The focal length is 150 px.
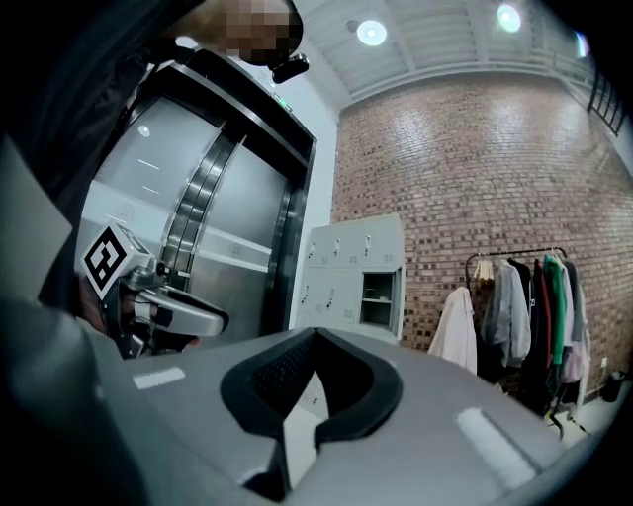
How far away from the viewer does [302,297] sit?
1438 mm

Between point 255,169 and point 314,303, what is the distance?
4.858ft

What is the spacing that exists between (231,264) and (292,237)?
63.4cm

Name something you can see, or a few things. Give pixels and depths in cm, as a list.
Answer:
- lockers (346,273): 124.1 cm

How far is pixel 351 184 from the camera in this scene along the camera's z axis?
2.060m

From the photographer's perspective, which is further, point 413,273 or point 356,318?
point 413,273

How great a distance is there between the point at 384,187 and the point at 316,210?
0.917 meters

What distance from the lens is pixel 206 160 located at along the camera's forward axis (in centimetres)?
98.1

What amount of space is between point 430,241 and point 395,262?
607 millimetres

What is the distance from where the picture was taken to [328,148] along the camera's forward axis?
231.0 centimetres

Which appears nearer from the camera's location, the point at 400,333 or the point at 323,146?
the point at 400,333

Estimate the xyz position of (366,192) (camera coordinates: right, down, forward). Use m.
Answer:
(0.649, -0.787, 1.870)

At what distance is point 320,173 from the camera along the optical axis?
2.016m

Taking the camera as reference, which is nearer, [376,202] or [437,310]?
[437,310]

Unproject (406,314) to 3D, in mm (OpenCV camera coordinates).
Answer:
(823, 598, 1217)

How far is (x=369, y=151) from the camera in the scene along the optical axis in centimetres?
205.4

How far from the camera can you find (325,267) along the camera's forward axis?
1386mm

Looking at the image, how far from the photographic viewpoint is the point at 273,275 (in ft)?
4.869
